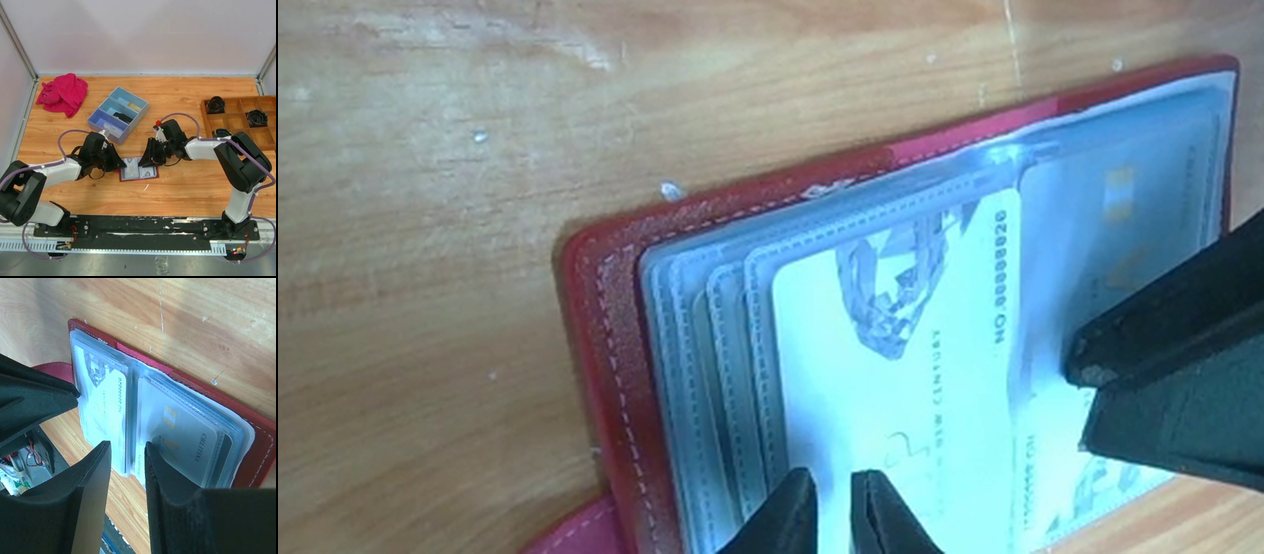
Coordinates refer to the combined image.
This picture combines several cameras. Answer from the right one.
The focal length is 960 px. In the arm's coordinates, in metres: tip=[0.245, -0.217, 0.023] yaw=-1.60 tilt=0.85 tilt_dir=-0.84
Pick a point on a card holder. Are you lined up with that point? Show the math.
Card holder: pixel (601, 337)
Going straight down, the gripper lands at: (756, 447)
Gap right in the picture: about -0.029 m
Gap up in the picture: about 0.026 m
Picture right, in the arm's axes = (cos(yaw), sin(yaw)) = (cos(-1.60), sin(-1.60)) = (-0.029, -1.000)
Picture up, in the arm's axes = (-sin(yaw), cos(yaw)) = (1.000, -0.029)
Move = gap right * picture right + gap up * picture up = -0.029 * (-0.029, -1.000) + 0.026 * (1.000, -0.029) = (0.027, 0.028) m
Target = tip + move = (0.245, -0.217) + (0.027, 0.028) = (0.272, -0.189) m
Distance to move = sqrt(0.027^2 + 0.028^2) = 0.039 m
Lined up (within 0.02 m)? 0.039 >= 0.02, so no
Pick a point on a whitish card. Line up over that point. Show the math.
Whitish card: pixel (927, 360)
Going straight down, the gripper lands at: (756, 447)
Gap right in the picture: about 0.032 m
Gap up in the picture: about 0.013 m
Picture right, in the arm's axes = (cos(yaw), sin(yaw)) = (cos(-1.60), sin(-1.60)) = (-0.029, -1.000)
Picture up, in the arm's axes = (-sin(yaw), cos(yaw)) = (1.000, -0.029)
Move = gap right * picture right + gap up * picture up = 0.032 * (-0.029, -1.000) + 0.013 * (1.000, -0.029) = (0.012, -0.032) m
Target = tip + move = (0.245, -0.217) + (0.012, -0.032) = (0.257, -0.249) m
Distance to move = sqrt(0.012^2 + (-0.032)^2) = 0.034 m
Lined up before moving (within 0.02 m)? 0.034 >= 0.02, so no
